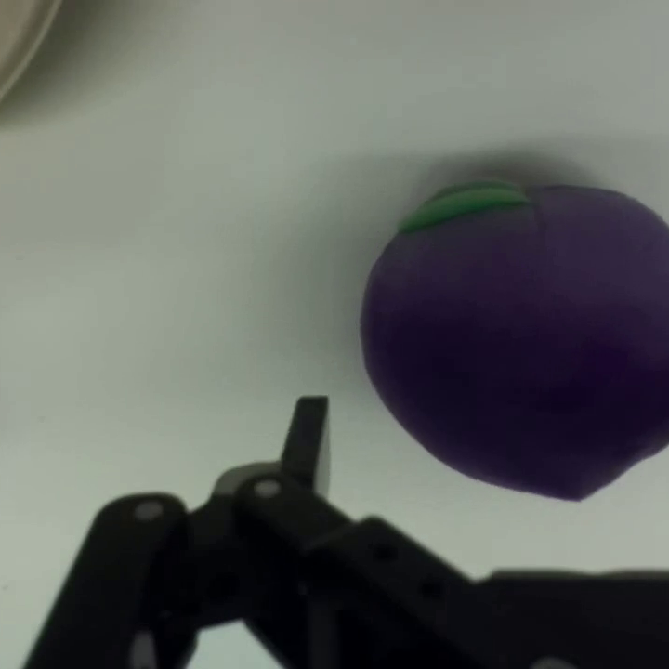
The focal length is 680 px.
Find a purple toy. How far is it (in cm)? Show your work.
Location: (547, 337)
Endpoints: (419, 210), (659, 449)
Apparent span = sqrt((659 - 419)^2 + (449 - 210)^2) = 339 px
Real span: about 7.5 cm
Distance = focal length * real span / apparent span = 680 * 7.5 / 339 = 15.0 cm
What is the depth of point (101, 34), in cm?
18.0
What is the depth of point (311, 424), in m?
0.141
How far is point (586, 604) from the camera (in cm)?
9.1
